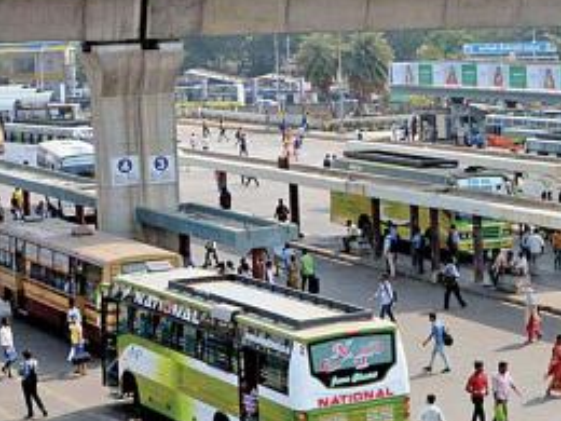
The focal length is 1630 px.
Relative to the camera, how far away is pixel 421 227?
48187 millimetres

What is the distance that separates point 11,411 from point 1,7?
11686mm

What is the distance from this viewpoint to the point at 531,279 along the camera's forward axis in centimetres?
4353

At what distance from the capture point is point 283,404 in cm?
2421

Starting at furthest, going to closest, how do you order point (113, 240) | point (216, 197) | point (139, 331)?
1. point (216, 197)
2. point (113, 240)
3. point (139, 331)

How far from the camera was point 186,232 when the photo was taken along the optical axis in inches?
1506

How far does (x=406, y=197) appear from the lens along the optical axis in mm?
43440

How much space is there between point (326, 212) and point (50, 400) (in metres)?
32.0

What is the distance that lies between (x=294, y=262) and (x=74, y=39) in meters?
7.66

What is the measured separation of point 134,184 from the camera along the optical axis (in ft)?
136

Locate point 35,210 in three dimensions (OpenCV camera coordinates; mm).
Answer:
(-9823, 30, 67812)

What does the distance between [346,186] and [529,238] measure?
215 inches

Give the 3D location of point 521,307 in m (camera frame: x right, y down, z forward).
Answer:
(5.94, 2.40, 40.10)

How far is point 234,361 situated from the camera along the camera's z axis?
25854 mm

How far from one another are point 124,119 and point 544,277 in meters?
12.2

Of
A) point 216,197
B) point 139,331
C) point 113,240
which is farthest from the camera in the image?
point 216,197

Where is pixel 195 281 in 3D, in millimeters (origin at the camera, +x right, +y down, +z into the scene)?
(-1503, 1273, 29448)

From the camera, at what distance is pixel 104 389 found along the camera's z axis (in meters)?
33.0

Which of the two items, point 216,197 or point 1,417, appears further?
point 216,197

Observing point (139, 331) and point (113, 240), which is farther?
point (113, 240)

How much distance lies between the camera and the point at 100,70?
40.6 meters

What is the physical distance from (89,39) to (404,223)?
42.4 ft
